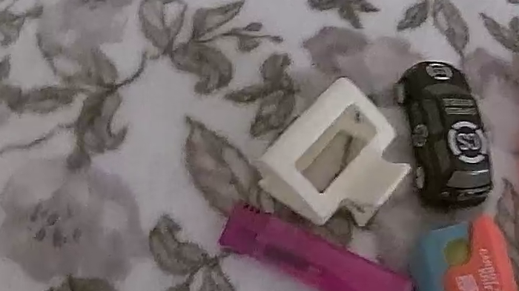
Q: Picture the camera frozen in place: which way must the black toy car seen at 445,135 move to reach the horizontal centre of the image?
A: Left
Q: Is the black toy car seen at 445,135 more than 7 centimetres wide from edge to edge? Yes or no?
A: No
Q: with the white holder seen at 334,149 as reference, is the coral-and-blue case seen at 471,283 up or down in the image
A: Down
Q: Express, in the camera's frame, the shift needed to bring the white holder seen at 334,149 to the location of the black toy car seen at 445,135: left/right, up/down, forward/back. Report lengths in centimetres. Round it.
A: 5 centimetres to the right, then 1 centimetre up, then 0 centimetres forward
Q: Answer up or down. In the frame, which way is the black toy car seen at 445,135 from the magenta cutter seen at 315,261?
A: Up
